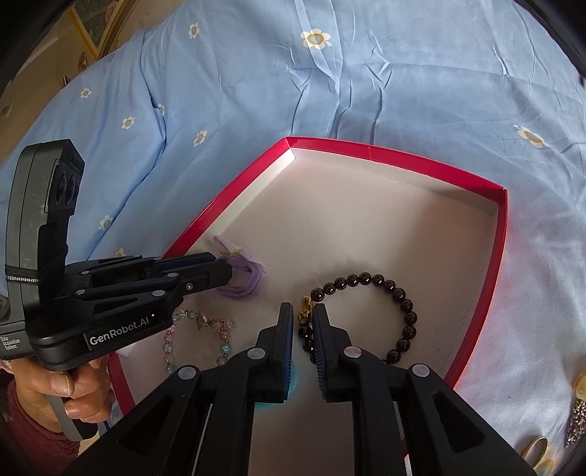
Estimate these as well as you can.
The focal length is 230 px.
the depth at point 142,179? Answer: 20.4 in.
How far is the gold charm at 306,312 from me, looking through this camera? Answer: 5.1 in.
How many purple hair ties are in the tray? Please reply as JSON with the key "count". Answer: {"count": 1}
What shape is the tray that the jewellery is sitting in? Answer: It looks like a rectangle with rounded corners.
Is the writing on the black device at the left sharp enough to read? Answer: Yes, the lettering is clear enough to read as "dynamixel" or "ROBOTIS"-style white branding that says "ROBOTIS".
